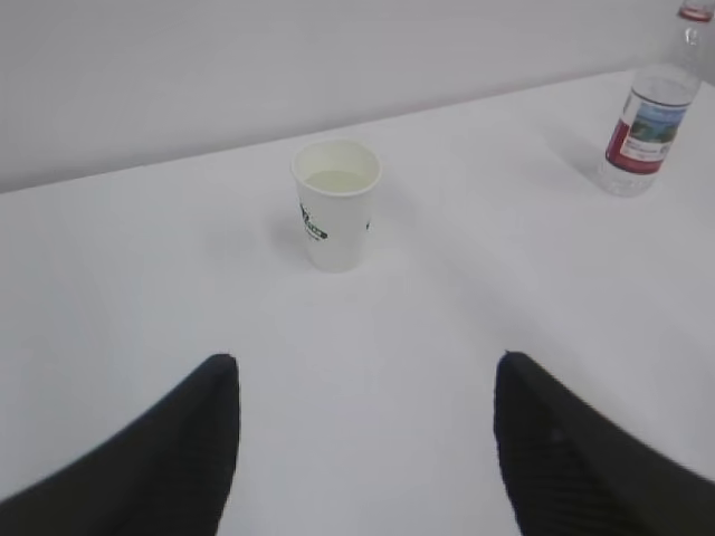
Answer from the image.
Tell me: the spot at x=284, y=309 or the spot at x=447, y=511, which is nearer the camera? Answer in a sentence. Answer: The spot at x=447, y=511 is in front.
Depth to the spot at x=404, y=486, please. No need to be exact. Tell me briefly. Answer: Somewhere near 16 inches.
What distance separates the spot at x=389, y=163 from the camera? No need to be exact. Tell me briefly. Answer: 27 inches, roughly.
